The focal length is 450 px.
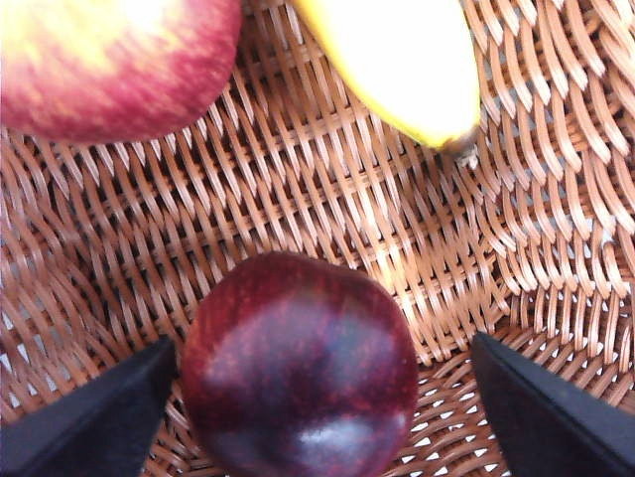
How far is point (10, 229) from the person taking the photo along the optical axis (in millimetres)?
130

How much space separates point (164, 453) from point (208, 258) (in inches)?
2.67

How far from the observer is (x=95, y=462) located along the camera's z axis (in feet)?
0.289

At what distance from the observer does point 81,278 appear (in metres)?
0.148

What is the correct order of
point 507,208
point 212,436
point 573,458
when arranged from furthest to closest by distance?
1. point 507,208
2. point 212,436
3. point 573,458

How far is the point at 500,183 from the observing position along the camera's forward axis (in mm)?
145

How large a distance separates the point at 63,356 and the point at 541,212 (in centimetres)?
15.0

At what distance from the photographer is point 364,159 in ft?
0.511

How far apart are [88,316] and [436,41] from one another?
132 millimetres

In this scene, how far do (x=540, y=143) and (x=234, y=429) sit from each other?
0.109 metres

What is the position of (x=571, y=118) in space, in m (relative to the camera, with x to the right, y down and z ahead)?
(0.065, -0.032, 0.119)

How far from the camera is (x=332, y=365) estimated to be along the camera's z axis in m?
0.096

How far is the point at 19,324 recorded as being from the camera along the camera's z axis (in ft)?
0.409

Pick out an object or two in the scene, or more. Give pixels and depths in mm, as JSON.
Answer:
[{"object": "yellow blush", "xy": [110, 65], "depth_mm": 88}, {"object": "banana", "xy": [406, 60], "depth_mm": 112}, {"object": "plum", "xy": [299, 369], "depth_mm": 94}]

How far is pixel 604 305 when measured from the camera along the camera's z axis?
133mm

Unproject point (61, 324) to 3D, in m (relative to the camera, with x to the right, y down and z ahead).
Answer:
(-0.079, 0.026, 0.136)

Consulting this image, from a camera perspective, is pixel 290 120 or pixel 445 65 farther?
pixel 290 120

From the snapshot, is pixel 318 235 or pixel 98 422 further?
pixel 318 235
